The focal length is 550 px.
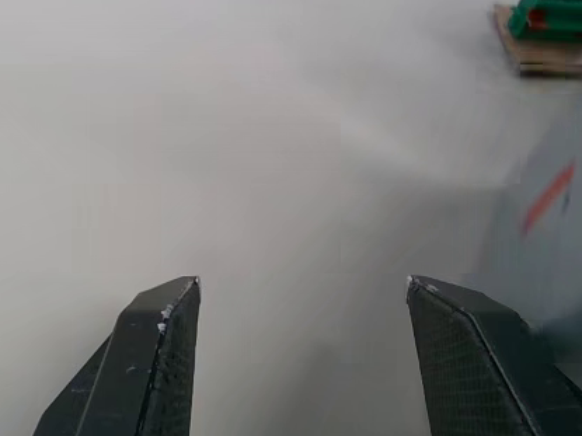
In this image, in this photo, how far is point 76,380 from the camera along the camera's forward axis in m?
0.07

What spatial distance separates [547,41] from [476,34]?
29 millimetres

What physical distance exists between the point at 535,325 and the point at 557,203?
0.086ft

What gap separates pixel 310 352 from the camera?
4.61 inches

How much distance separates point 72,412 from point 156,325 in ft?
0.05

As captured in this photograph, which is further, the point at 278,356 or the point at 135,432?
the point at 278,356

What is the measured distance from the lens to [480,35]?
0.721 ft

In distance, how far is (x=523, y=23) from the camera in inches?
7.53

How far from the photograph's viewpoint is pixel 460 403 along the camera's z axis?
0.07 m

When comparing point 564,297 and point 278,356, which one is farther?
point 278,356

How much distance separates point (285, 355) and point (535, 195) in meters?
0.06

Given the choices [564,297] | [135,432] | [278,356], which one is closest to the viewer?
[135,432]

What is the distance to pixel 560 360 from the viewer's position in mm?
80

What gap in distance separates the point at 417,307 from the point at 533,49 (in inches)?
5.52

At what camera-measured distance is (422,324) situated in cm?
8.9

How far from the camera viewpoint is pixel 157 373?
0.211ft

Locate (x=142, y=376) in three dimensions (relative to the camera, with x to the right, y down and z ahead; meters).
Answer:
(-0.018, 0.019, 0.063)

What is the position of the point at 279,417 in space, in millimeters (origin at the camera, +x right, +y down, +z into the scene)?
(-2, 40, 108)

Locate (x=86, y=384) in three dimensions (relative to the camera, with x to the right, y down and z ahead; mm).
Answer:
(-25, 20, 64)

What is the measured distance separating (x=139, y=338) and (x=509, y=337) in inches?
1.84

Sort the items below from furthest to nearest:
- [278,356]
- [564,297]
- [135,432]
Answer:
[278,356] → [564,297] → [135,432]

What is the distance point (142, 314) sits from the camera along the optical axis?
74 mm

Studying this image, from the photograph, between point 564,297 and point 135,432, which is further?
point 564,297
